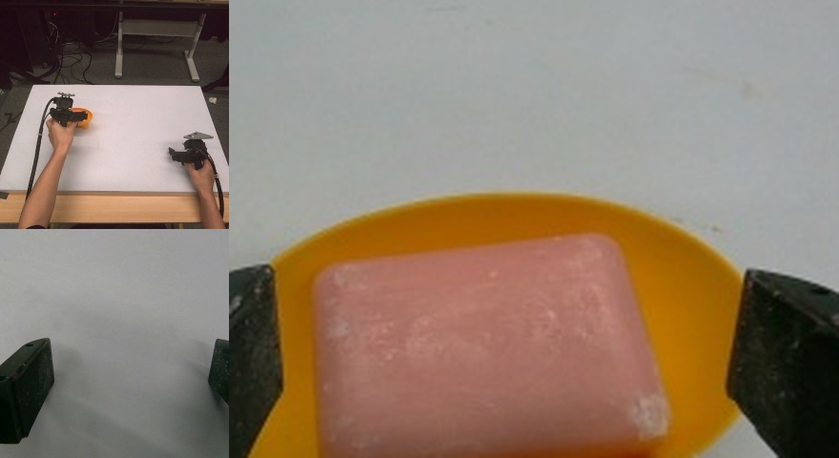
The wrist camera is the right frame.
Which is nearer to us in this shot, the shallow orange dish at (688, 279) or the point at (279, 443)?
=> The point at (279, 443)
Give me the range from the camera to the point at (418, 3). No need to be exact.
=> Roughly 26 cm
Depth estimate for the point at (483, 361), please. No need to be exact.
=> Roughly 13 cm
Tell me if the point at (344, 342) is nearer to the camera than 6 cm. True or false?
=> False
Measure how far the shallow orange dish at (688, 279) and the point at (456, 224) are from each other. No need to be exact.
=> Roughly 6 cm
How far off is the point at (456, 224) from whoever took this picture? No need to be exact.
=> Roughly 15 cm
